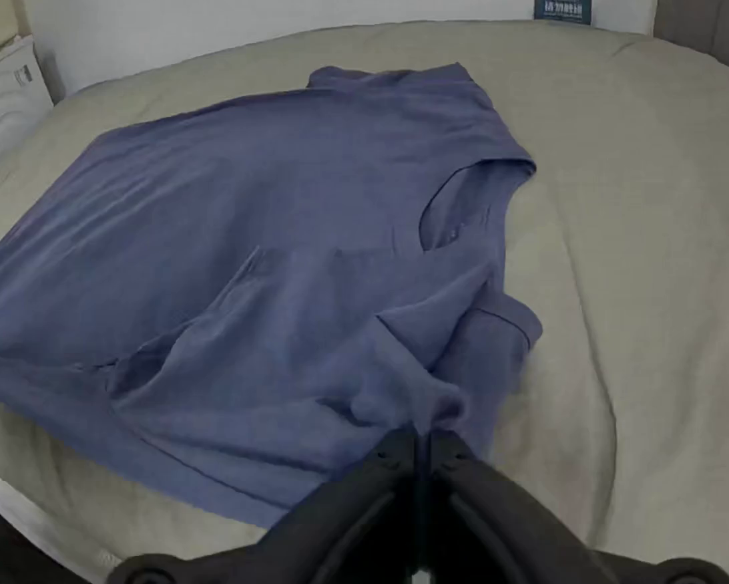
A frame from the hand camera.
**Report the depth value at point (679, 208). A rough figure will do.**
~0.23m.

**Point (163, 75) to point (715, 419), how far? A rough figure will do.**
~1.20m.

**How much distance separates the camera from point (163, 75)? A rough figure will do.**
~0.83m.

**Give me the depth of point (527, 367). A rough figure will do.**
~0.18m.

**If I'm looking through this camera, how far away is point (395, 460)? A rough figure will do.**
~0.09m.

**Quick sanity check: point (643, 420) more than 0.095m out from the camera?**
Yep.

